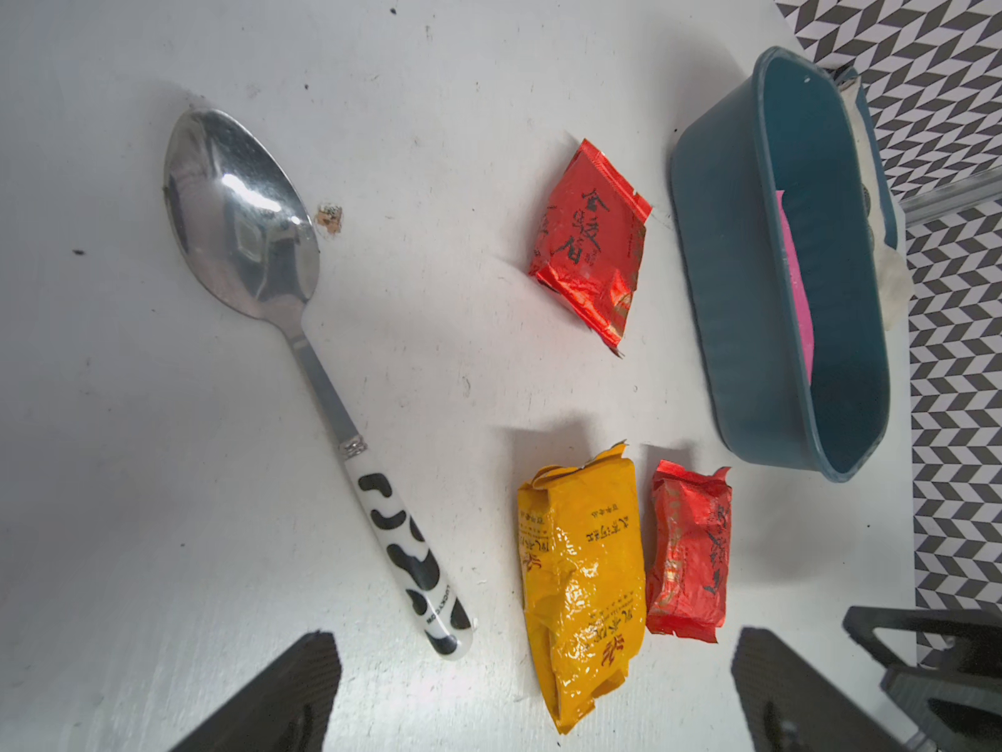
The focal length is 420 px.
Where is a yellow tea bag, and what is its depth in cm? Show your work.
Location: (577, 507)
Edges: (572, 467), (594, 697)
Size in the image = sqrt((594 - 572)^2 + (697 - 467)^2) = 231 px
Physical size ≈ 9.7 cm
Depth = focal length * physical size / size in the image = 420 * 9.7 / 231 = 17.6 cm
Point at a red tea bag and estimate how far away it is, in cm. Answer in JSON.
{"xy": [686, 581], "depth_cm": 23.6}
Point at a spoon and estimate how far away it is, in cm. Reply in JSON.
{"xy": [239, 217], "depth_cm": 11.7}
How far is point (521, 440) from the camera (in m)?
0.194
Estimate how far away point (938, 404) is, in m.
0.644
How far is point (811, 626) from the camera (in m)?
0.369
